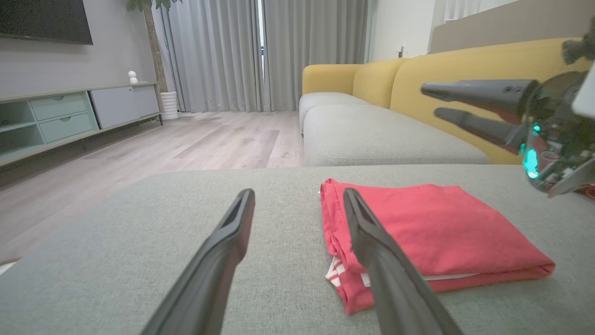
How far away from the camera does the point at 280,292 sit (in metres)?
0.209

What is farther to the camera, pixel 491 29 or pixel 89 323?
pixel 491 29

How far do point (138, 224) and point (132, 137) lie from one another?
2464 millimetres

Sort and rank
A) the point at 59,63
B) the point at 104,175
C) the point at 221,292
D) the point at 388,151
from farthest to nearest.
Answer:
the point at 59,63 → the point at 104,175 → the point at 388,151 → the point at 221,292

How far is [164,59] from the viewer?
3333mm

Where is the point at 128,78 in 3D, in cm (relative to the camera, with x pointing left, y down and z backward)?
(196.1, -114.9, -255.8)

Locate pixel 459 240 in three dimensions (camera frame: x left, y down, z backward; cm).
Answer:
(-16.0, 6.3, -22.0)

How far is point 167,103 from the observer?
2930mm

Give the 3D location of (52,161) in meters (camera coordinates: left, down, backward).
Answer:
(1.845, -0.123, -1.624)

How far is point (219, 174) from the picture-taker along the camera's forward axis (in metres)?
0.471

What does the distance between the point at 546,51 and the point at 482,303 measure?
0.785 m

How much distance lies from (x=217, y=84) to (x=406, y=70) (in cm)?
301.9

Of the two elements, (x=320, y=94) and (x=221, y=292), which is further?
(x=320, y=94)

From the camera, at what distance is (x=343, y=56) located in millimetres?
3393

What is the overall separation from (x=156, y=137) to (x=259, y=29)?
7.261 feet

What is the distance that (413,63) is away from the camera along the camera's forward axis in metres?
1.330

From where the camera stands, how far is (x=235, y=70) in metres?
3.462

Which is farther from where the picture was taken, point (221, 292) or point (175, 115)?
point (175, 115)

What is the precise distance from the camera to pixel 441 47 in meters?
1.494

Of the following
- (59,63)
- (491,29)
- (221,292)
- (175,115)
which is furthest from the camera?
(175,115)

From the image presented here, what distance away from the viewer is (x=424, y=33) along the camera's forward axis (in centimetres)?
169.3

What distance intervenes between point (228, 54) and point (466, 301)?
3.935 m

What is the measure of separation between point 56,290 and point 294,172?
0.362m
